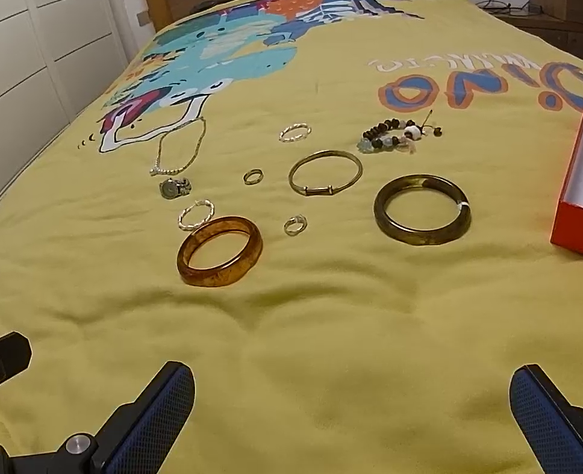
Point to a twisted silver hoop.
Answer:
[196, 214]

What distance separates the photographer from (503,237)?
0.770 ft

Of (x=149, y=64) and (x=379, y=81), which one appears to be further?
(x=149, y=64)

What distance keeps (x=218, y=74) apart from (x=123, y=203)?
44.4 cm

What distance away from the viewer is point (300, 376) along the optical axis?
0.198 meters

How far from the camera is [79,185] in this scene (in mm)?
521

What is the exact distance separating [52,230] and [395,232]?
45.2 centimetres

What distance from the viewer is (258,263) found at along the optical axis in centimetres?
28.0

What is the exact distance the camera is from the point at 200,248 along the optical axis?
315 mm

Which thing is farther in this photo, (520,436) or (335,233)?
(335,233)

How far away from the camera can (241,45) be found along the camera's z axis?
3.204 ft

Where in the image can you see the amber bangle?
(218,251)

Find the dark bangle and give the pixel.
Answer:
(422, 209)

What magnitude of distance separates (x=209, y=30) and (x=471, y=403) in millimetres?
1553

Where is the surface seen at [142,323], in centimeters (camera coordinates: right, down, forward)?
(-11.9, 6.5, 27.1)

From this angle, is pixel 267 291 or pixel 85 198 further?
pixel 85 198

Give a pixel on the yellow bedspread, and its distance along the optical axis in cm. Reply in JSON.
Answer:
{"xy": [344, 329], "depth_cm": 21.4}

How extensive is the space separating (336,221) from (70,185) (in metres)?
0.489

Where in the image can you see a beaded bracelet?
(395, 135)

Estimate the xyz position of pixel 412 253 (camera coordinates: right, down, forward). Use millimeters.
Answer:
(84, 11, 247)

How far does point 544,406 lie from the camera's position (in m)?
0.070

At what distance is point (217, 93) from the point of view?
61.4cm

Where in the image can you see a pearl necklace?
(179,153)
